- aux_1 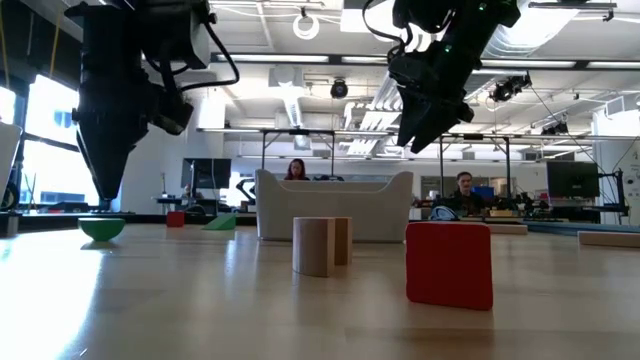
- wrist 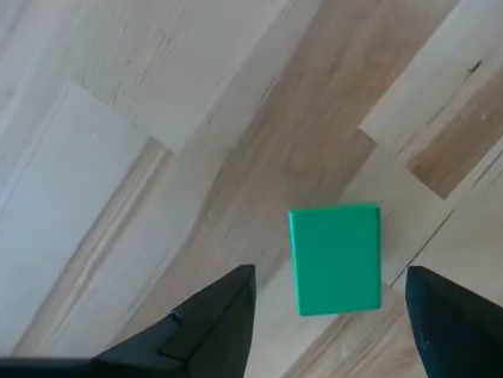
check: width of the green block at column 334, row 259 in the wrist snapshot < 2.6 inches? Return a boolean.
true
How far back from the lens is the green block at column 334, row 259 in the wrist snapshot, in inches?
5.2 inches
